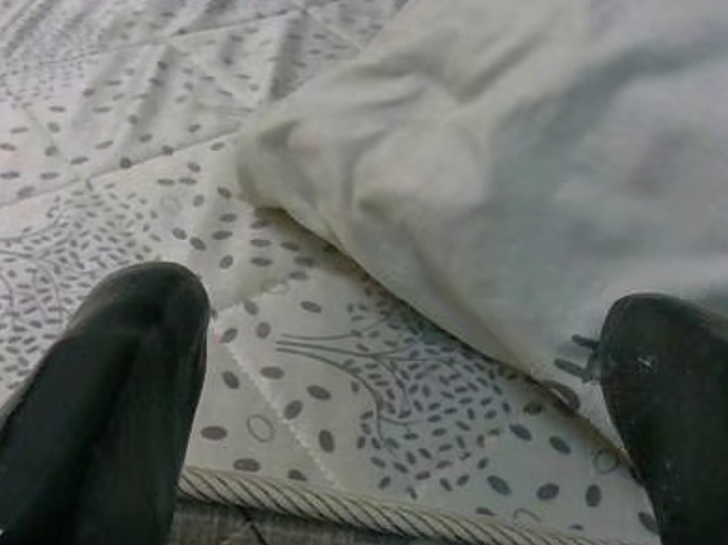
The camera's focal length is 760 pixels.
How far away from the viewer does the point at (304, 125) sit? The depth is 292 mm.
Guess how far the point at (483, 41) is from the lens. It's roughly 274 mm from the lens.
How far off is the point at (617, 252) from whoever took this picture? About 244 mm.
